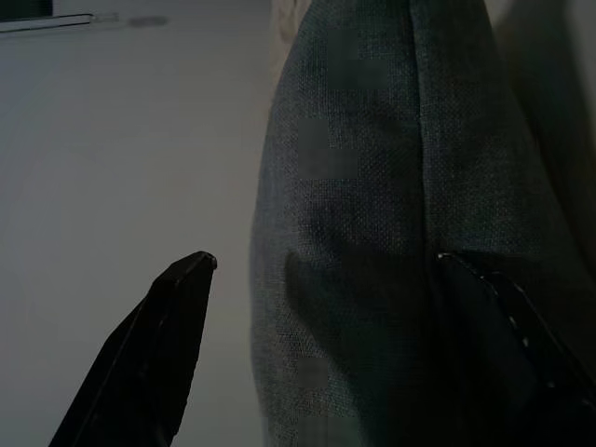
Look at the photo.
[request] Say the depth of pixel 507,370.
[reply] 7.4 centimeters
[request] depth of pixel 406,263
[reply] 10.7 centimeters
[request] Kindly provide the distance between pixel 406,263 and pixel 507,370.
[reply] 3.9 centimeters
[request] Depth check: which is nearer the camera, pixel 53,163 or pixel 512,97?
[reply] pixel 512,97
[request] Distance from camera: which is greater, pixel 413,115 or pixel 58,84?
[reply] pixel 58,84
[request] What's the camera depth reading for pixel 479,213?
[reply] 10.1 centimeters
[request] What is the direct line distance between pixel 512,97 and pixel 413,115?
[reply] 3.0 centimeters
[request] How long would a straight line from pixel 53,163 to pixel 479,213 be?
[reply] 98.3 centimeters
